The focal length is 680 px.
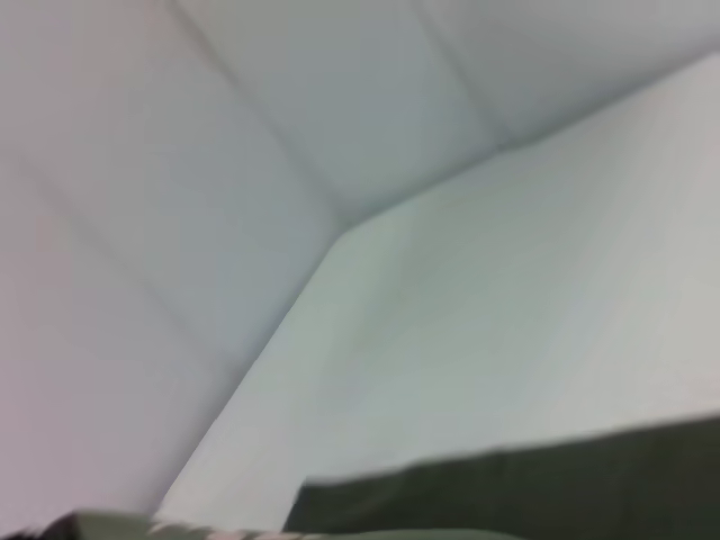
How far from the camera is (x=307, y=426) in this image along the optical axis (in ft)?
2.656

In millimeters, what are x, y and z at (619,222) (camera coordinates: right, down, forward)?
(254, -50, 689)

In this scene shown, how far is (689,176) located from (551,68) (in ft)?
0.996

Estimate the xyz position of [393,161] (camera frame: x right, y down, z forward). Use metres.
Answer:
(0.044, -0.183, 1.121)

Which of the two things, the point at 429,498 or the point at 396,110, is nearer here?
the point at 429,498

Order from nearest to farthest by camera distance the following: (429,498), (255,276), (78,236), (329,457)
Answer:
(429,498)
(329,457)
(78,236)
(255,276)

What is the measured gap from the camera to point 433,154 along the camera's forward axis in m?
1.078

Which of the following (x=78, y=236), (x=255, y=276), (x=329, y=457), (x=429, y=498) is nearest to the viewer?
(x=429, y=498)

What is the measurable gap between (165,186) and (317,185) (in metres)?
0.275

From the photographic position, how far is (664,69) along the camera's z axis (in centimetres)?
85.3

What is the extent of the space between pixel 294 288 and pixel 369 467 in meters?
0.588

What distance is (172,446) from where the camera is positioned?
1.000 m

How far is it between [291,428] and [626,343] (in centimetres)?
43.5

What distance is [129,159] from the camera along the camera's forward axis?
1.047 m

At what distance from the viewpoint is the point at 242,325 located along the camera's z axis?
3.682 feet

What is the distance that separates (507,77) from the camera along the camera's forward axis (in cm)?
93.9

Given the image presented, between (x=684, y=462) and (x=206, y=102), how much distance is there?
3.135ft

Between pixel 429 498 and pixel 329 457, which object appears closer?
pixel 429 498

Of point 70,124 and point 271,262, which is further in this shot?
point 271,262

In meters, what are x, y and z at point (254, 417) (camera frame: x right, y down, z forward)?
(-0.152, 0.199, 0.933)

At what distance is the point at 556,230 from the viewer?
2.504 ft

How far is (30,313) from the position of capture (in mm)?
907

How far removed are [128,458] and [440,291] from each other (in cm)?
49.4
